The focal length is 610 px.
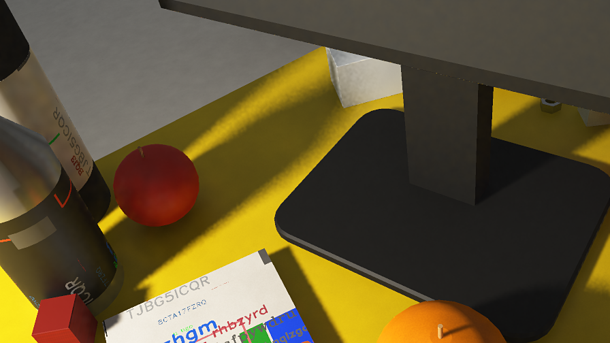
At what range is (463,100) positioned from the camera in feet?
1.293

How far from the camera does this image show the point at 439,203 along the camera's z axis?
1.515 feet

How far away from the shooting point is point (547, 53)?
0.325 meters

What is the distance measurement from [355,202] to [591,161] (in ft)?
0.621

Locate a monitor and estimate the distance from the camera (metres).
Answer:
(448, 190), 0.460 metres

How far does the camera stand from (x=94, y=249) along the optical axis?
0.433m

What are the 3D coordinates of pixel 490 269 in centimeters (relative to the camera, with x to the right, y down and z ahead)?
(12.6, 6.6, 41.2)

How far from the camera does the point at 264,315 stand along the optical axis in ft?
1.351

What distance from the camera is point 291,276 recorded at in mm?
448

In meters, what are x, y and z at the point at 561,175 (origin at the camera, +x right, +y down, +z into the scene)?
(0.195, 0.003, 0.461)

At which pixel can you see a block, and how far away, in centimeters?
(64, 321), 40.7 centimeters

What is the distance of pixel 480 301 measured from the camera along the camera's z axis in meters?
0.395

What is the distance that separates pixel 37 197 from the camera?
379mm

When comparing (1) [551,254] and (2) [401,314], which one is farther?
(1) [551,254]

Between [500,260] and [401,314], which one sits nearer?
[401,314]

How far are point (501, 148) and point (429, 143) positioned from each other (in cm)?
8.8

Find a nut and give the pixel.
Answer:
[549, 106]

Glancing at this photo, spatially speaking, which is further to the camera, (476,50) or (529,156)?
(529,156)

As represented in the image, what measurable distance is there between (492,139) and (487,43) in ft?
0.572

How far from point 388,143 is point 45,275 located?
0.288 m
